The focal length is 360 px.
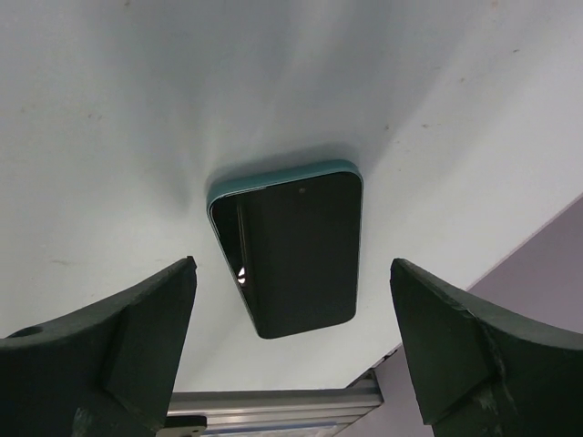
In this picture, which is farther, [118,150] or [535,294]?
[535,294]

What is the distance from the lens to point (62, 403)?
0.065 m

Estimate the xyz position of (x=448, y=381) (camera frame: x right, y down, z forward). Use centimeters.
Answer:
(4.0, 4.2, 9.1)

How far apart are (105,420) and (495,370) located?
8.4cm

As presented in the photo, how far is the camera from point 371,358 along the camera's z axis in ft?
1.087

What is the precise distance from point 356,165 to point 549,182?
121 mm

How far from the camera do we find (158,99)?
0.408 ft

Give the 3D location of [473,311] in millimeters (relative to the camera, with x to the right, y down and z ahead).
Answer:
(43, 22, 86)

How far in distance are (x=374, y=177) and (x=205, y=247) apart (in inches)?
3.59

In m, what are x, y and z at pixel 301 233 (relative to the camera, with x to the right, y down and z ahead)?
(0.003, 0.006, 0.177)

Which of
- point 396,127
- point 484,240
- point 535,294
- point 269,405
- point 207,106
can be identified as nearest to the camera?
point 207,106

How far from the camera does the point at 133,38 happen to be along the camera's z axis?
0.110 m

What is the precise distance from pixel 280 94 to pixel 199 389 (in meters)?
0.275

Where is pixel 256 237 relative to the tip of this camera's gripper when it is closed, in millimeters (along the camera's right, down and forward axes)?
(-18, -9, 24)

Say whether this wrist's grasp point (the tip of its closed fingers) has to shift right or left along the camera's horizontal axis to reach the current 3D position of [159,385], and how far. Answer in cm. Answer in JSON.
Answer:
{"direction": "left", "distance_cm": 4.0}

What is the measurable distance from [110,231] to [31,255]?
3.9 cm

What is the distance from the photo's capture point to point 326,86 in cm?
13.3

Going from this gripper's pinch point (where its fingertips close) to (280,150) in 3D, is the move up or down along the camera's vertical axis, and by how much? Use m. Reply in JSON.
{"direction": "up", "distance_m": 0.046}

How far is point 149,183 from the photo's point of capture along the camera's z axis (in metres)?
0.148

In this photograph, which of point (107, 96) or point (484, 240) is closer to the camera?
point (107, 96)

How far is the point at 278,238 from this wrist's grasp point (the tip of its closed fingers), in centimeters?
2.9

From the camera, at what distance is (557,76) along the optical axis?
15.0 centimetres

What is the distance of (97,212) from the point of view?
0.154 metres

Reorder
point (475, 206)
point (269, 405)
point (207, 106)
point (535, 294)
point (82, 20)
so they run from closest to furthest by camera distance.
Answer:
point (82, 20)
point (207, 106)
point (475, 206)
point (535, 294)
point (269, 405)

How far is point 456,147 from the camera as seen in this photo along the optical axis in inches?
6.59

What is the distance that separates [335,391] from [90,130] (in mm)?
383

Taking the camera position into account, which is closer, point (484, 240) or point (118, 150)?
point (118, 150)
